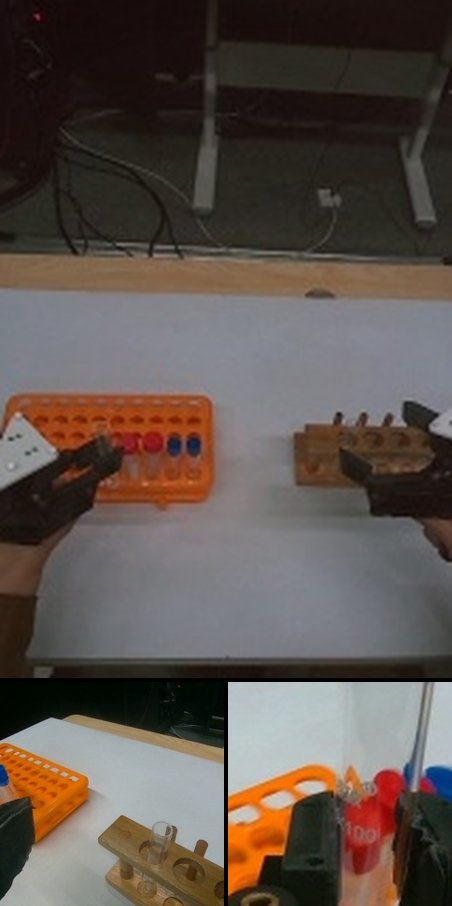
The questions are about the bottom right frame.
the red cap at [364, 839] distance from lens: 80 mm.
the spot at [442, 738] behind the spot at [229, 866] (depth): 204 mm.
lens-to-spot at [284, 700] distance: 434 mm.
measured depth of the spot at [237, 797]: 241 mm.
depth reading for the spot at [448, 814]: 83 mm.
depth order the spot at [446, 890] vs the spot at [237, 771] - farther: The spot at [237, 771].
